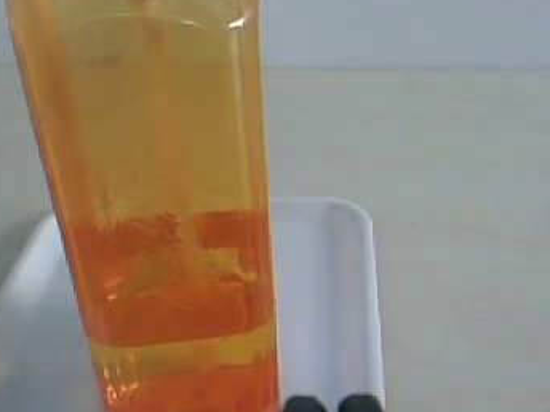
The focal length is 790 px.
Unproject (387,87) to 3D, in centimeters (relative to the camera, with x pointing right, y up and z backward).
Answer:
(9.2, 9.7, -64.1)

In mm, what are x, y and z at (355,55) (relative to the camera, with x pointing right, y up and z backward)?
(68, 127, -664)

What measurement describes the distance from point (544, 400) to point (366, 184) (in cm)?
20.6

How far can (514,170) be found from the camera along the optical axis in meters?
0.520

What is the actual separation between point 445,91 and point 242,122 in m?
0.398

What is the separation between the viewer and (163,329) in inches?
11.80

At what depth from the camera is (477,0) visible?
2.045 feet

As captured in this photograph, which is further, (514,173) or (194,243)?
(514,173)

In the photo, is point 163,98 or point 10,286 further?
point 10,286

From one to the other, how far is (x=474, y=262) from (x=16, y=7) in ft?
0.935

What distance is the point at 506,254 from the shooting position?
17.36 inches

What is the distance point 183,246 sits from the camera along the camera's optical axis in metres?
0.282

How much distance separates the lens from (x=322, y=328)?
0.397 metres

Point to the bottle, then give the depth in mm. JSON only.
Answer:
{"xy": [157, 178], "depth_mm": 265}

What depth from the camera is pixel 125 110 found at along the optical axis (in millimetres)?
250

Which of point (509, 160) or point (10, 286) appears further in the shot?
point (509, 160)

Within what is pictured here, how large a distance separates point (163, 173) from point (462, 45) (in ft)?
1.453

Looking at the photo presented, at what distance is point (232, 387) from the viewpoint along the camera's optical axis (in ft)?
1.058
